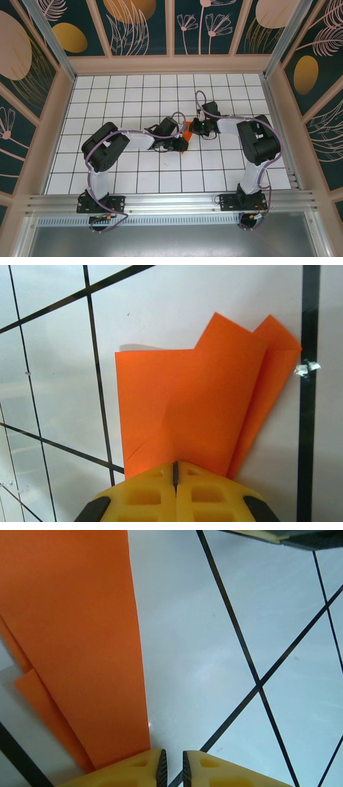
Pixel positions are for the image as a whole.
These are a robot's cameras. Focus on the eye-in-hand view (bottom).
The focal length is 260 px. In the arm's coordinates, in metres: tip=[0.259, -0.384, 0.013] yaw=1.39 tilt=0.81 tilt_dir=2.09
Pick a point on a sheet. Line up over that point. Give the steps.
Sheet: pixel (72, 605)
Where the gripper would land: (163, 757)
Gap right in the image: about -0.035 m
Gap up in the image: about 0.053 m
Image right, in the arm's axes = (cos(yaw), sin(yaw)) = (cos(1.39), sin(1.39)) = (0.180, 0.984)
Image up, in the arm's axes = (-sin(yaw), cos(yaw)) = (-0.984, 0.180)
Move = gap right * image right + gap up * image up = -0.035 * (0.180, 0.984) + 0.053 * (-0.984, 0.180) = (-0.058, -0.025) m
New position = tip + move = (0.259, -0.384) + (-0.058, -0.025) = (0.201, -0.409) m
Distance to move = sqrt((-0.058)^2 + (-0.025)^2) = 0.063 m
Lined up already (within 0.02 m)? 0.063 >= 0.02, so no
